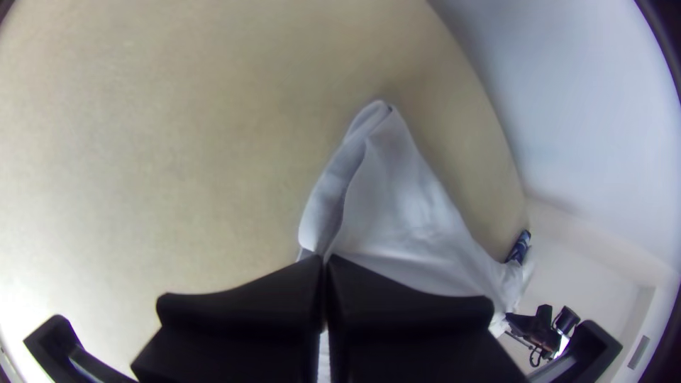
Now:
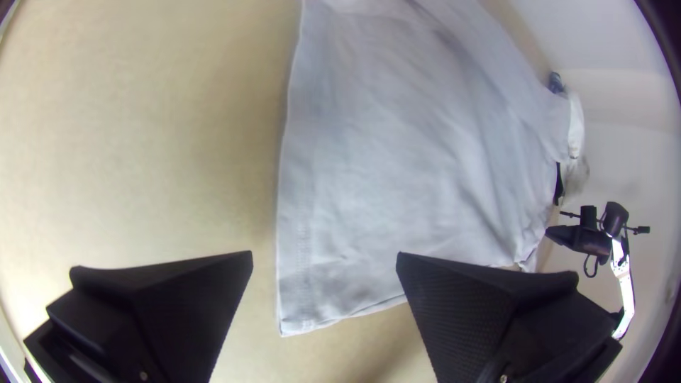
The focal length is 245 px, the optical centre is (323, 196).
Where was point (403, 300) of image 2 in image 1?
out of view
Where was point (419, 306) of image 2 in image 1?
out of view
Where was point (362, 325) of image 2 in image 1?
out of view
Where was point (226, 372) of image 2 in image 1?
out of view
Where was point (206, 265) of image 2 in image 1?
on the gripper
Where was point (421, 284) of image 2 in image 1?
out of view
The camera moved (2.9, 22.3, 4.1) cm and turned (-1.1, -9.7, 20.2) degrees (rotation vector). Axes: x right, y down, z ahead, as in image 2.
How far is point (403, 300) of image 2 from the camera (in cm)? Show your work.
Same point in image 1: out of view, so can't triangulate
Depth ≈ 18.6 cm
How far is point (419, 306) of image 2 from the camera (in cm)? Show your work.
Same point in image 1: out of view, so can't triangulate
Depth ≈ 8.7 cm
